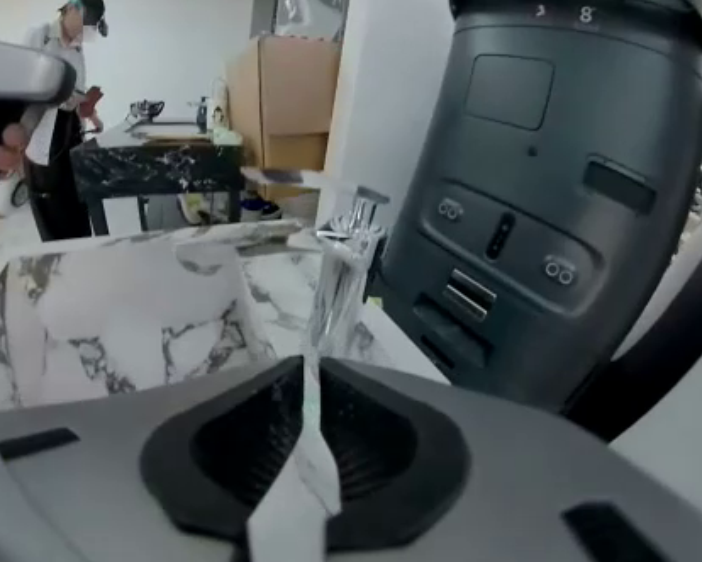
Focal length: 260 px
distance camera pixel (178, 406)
It's roughly 6.3 centimeters from the lens.
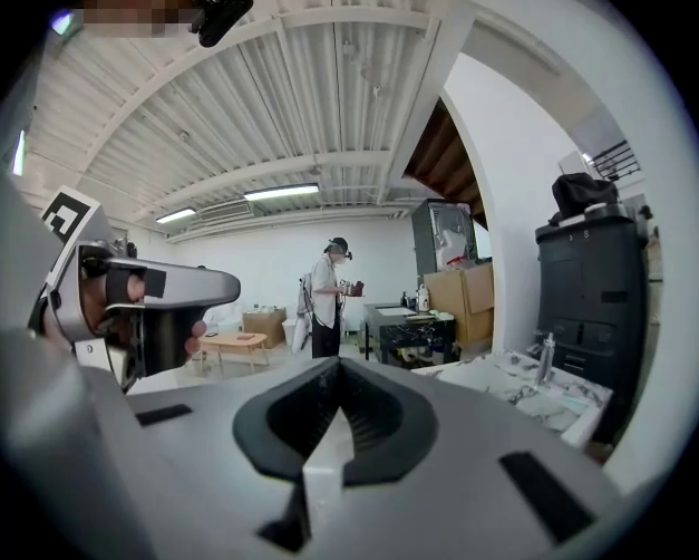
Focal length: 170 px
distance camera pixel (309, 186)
It's roughly 220.3 centimeters from the lens.
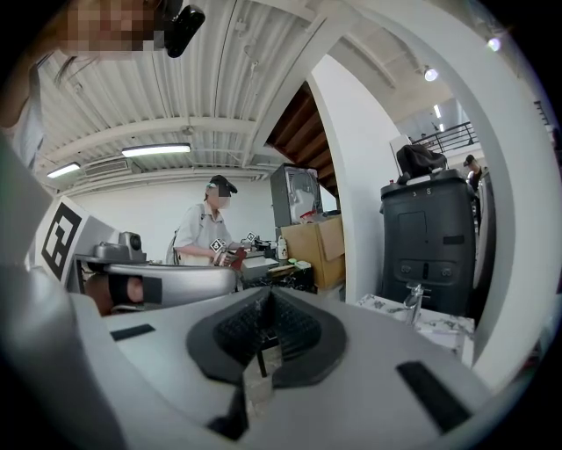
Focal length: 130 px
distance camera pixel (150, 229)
It's roughly 233.9 centimeters from the lens.
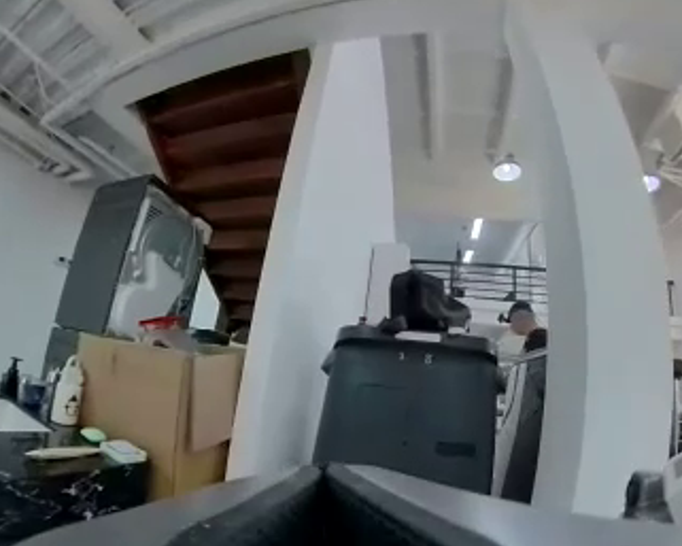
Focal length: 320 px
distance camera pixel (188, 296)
It's roughly 169.5 centimeters from the lens.
